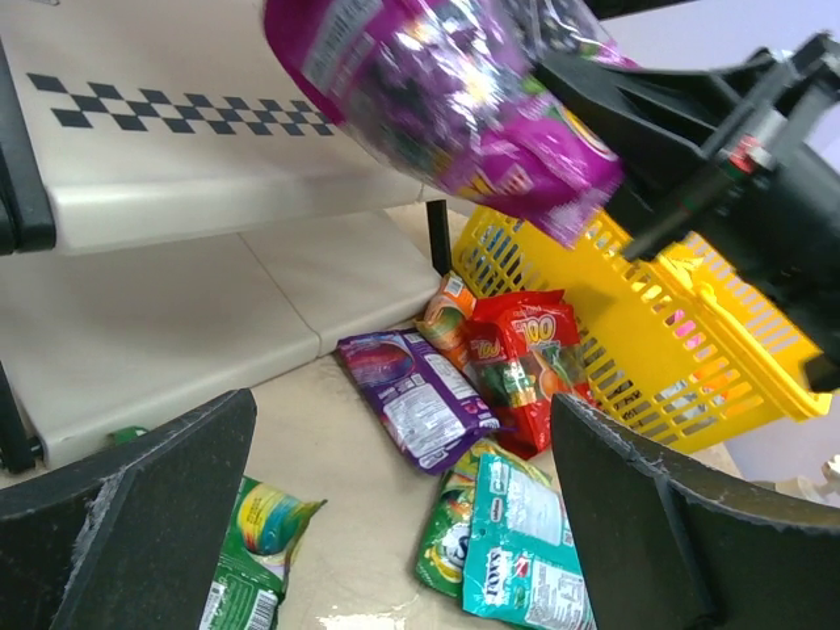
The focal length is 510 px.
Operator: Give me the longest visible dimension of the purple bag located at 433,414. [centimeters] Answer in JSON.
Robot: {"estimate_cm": 15.3}
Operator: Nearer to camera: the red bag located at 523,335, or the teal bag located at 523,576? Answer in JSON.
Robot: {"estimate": "teal bag"}
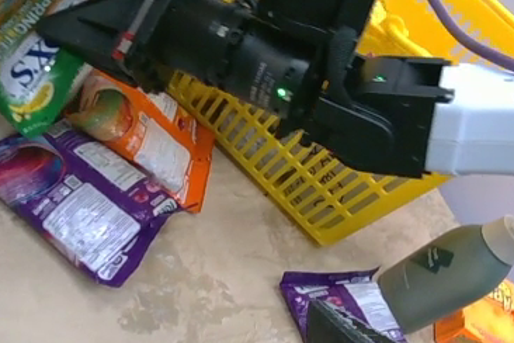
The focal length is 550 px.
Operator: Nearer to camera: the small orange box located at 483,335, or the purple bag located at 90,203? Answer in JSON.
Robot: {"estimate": "purple bag"}
